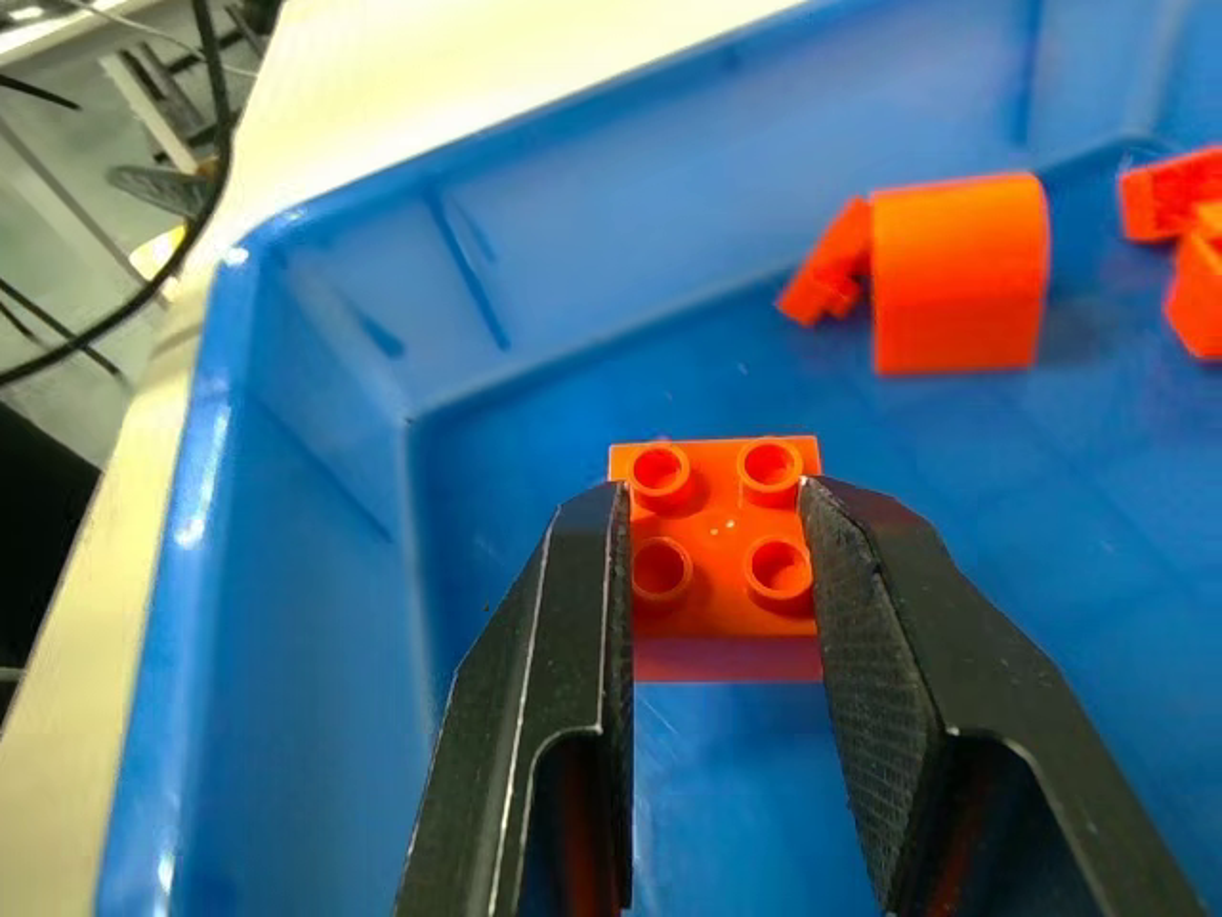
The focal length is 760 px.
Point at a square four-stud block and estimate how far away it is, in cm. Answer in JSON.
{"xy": [720, 543], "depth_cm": 10.3}
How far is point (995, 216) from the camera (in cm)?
15.3
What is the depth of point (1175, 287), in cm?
16.0
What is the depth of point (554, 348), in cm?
20.1
